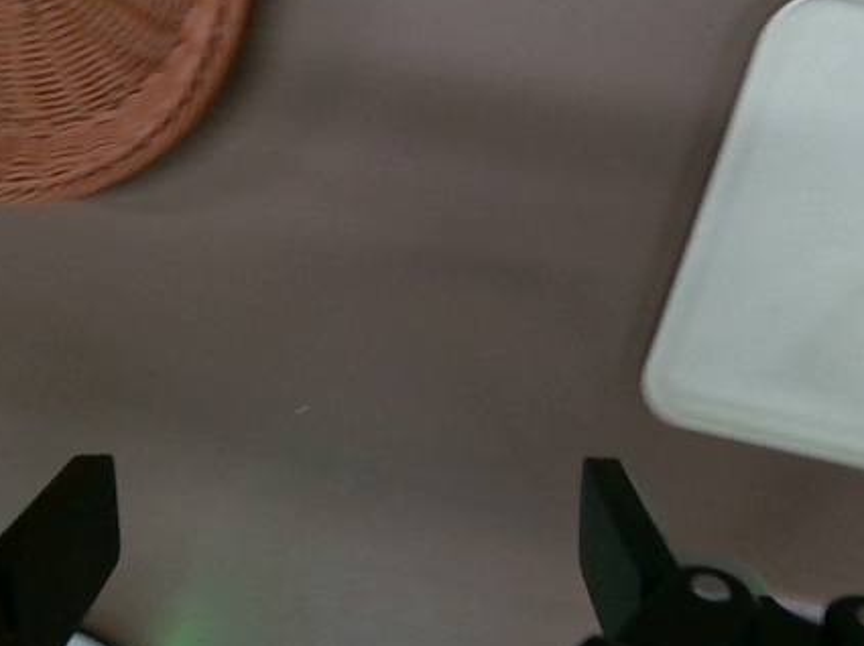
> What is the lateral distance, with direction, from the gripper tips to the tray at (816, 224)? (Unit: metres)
Something like 0.241 m right.
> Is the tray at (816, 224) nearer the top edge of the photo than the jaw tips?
Yes.
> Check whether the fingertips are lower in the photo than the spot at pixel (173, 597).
No.
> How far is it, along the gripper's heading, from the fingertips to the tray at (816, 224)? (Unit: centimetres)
Estimated 28.2 cm.
